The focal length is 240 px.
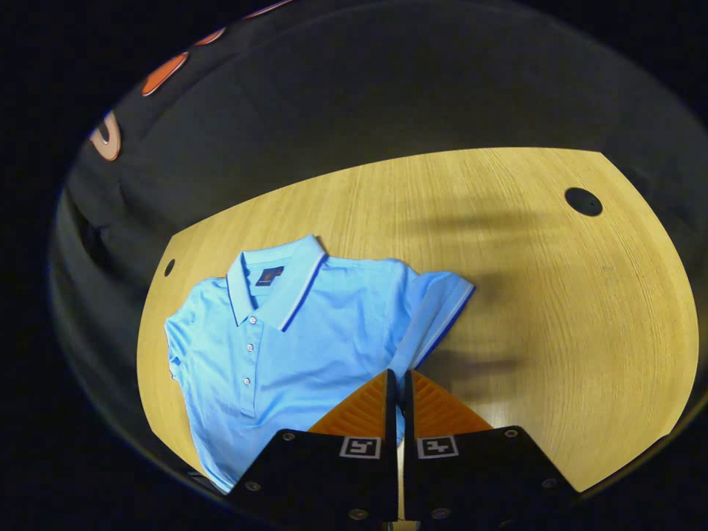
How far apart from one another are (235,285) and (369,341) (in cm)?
21.0

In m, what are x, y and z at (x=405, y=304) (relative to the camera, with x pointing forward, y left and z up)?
(0.200, -0.044, -0.038)

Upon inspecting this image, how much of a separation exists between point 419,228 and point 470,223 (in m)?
0.06

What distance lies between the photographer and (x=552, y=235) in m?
0.17

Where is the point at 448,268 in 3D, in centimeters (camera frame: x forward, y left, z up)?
(20.4, -8.6, -0.3)

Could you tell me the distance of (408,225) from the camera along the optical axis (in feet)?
0.82

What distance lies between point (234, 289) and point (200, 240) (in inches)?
10.37

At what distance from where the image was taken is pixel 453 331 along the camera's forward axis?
0.17m

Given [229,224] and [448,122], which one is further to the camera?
[229,224]

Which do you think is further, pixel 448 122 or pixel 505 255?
pixel 448 122

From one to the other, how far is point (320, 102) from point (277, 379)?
13.83 inches

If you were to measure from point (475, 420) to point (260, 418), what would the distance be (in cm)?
22.0

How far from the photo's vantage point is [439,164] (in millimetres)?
287

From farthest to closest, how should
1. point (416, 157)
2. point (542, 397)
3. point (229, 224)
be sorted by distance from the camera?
point (229, 224)
point (416, 157)
point (542, 397)

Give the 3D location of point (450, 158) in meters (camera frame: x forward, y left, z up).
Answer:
(0.286, -0.131, 0.176)

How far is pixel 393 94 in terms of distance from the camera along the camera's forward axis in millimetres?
203

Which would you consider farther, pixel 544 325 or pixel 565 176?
pixel 565 176

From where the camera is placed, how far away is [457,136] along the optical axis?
0.26 m

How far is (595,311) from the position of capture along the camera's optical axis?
4.73 inches

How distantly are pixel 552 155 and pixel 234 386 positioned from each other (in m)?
0.56

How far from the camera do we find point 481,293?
0.18 meters

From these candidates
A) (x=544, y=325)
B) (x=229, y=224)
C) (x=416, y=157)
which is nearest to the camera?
(x=544, y=325)

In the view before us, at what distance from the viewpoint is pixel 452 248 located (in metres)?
0.21
